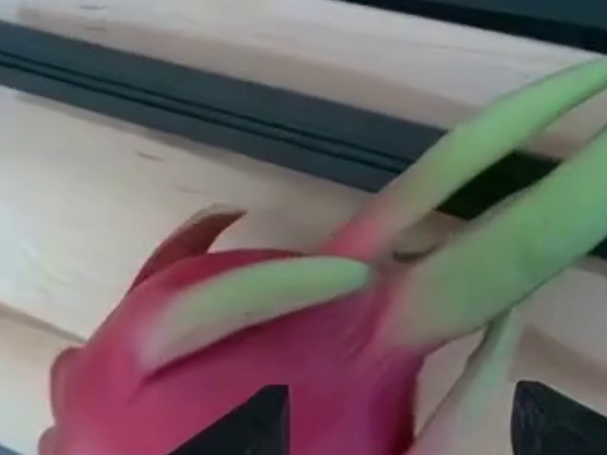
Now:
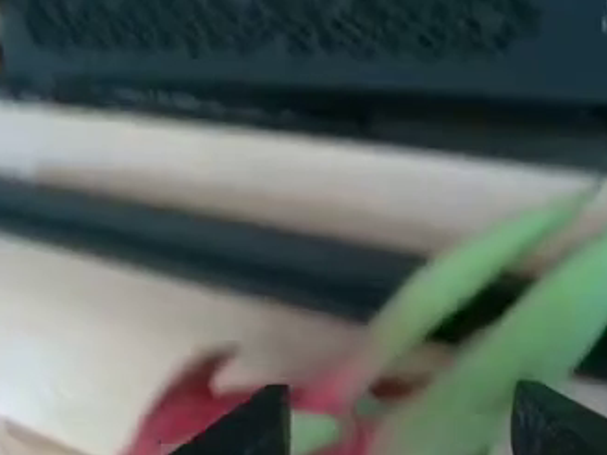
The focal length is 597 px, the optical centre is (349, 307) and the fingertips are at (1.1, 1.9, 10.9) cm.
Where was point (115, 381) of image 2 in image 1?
[95, 251]
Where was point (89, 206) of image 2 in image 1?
[74, 51]
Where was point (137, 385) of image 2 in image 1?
[119, 254]
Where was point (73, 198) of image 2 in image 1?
[56, 41]
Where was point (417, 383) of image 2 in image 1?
[431, 249]
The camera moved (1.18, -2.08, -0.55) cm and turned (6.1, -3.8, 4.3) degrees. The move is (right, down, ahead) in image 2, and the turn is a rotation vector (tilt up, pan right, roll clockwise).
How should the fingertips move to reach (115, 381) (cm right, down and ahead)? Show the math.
In image 1: (95, 251)
Lens distortion: small
Corrected for the turn = (95, 251) rotated by (-6.1, 3.8, -4.3) degrees = (140, 332)
Disparity in y = 332 − 381 = -49 px
Pixels from centre = 332 − 307 = 25 px
Depth = (focal length × move down − pixels from centre × move ahead) ÷ disparity = (597 × (-2.08) − 25 × (-0.55)) ÷ (-49) = (-1241.76 − (-13.75)) ÷ (-49) = -1228.01 ÷ (-49) = 25.1 cm
Right of the camera = (x − centre x) × depth ÷ focal length = (115 − 349) × 25.1 ÷ 597 = -9.8 cm
Down from the camera = (y − centre y) × depth ÷ focal length = (381 − 307) × 25.1 ÷ 597 = 3.1 cm
From the fingertips = (right, down, depth) − fingertips = (-9.8, 3.1, 25.1) − (1.1, 1.9, 10.9) = (-10.9, 1.2, 14.2) cm
If I closed now, would that point be between the fingertips? no
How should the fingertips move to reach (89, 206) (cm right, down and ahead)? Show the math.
In image 1: (74, 51)
Lens distortion: small
Corrected for the turn = (74, 51) rotated by (-6.1, 3.8, -4.3) degrees = (115, 147)
Disparity in y = 147 − 206 = -59 px
Pixels from centre = 147 − 307 = -160 px
Depth = (focal length × move down − pixels from centre × move ahead) ÷ disparity = (597 × (-2.08) − (-160) × (-0.55)) ÷ (-59) = (-1241.76 − 88) ÷ (-59) = -1329.76 ÷ (-59) = 22.5 cm
Right of the camera = (x − centre x) × depth ÷ focal length = (89 − 349) × 22.5 ÷ 597 = -9.8 cm
Down from the camera = (y − centre y) × depth ÷ focal length = (206 − 307) × 22.5 ÷ 597 = -3.8 cm
From the fingertips = (right, down, depth) − fingertips = (-9.8, -3.8, 22.5) − (1.1, 1.9, 10.9) = (-10.9, -5.7, 11.6) cm
If I closed now, would that point be between the fingertips? no
